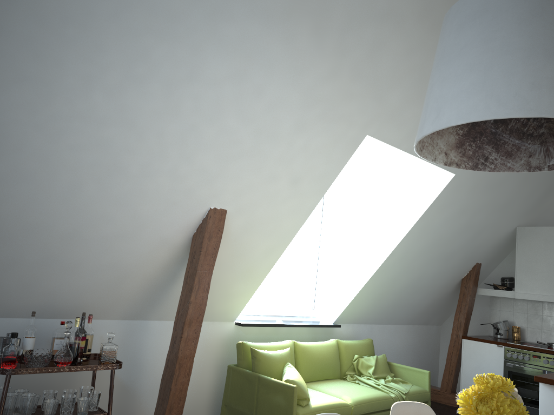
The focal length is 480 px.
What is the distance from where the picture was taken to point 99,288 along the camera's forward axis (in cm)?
349

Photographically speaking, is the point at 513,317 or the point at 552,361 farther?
the point at 513,317

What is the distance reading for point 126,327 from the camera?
12.6ft

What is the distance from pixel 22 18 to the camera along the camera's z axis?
2.20 meters

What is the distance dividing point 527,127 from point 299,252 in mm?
25679

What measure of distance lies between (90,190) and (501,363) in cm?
513

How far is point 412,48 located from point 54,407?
3370mm

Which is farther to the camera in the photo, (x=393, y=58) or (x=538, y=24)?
(x=393, y=58)

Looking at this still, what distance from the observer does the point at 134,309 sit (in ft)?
12.5

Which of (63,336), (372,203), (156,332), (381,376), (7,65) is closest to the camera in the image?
(7,65)

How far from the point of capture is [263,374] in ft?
13.2

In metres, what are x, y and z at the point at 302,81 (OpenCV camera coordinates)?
(0.17, -0.83, 3.16)

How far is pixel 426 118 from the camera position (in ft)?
5.58

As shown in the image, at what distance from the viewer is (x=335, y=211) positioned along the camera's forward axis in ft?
19.0

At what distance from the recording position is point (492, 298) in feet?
21.9

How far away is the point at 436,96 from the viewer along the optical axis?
167cm

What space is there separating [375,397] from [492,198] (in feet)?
8.48

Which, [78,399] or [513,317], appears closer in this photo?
[78,399]

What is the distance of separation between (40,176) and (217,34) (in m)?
1.29

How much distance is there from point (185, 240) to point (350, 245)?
2478 millimetres

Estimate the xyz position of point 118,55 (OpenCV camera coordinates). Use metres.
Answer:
(-0.83, -0.79, 2.51)

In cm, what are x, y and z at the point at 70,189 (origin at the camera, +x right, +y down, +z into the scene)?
(-123, -11, 287)

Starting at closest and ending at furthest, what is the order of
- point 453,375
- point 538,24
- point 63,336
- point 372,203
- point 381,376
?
point 538,24 → point 63,336 → point 381,376 → point 372,203 → point 453,375
